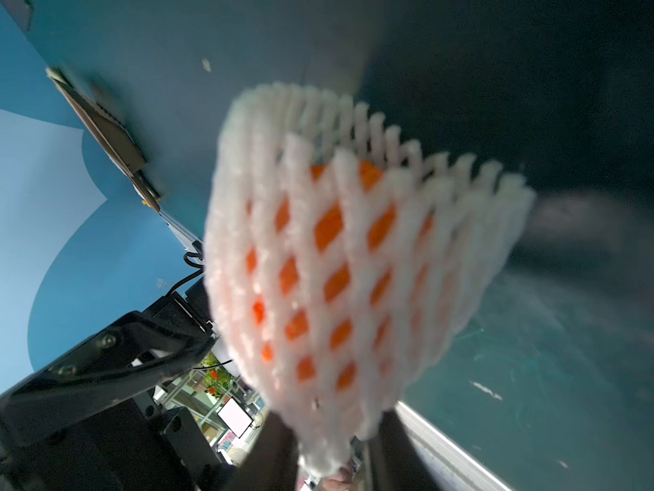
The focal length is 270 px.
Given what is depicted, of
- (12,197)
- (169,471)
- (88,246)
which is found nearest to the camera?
(169,471)

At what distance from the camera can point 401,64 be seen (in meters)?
0.065

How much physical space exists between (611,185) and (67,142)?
2.305 ft

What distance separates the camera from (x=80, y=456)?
142mm

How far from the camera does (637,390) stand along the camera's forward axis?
0.081 metres

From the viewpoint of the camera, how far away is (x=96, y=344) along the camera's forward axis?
0.154 meters

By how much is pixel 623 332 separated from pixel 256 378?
0.095 metres

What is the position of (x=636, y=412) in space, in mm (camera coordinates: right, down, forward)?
(94, 47, 87)

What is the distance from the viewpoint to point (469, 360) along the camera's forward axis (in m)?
0.131

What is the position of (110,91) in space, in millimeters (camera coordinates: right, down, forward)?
(-205, -137, 252)

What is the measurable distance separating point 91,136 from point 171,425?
563 mm

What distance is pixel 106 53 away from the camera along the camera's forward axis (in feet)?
0.638

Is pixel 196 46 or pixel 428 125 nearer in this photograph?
pixel 428 125

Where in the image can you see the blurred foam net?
(356, 254)

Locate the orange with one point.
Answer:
[331,229]

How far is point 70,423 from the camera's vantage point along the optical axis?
13.7cm

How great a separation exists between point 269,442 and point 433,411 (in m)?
0.181

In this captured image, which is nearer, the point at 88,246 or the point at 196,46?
the point at 196,46

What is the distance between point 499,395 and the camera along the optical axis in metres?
0.133
